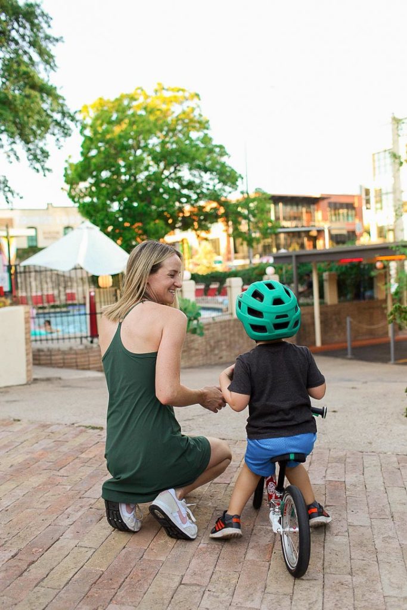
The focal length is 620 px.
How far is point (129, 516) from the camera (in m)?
3.32
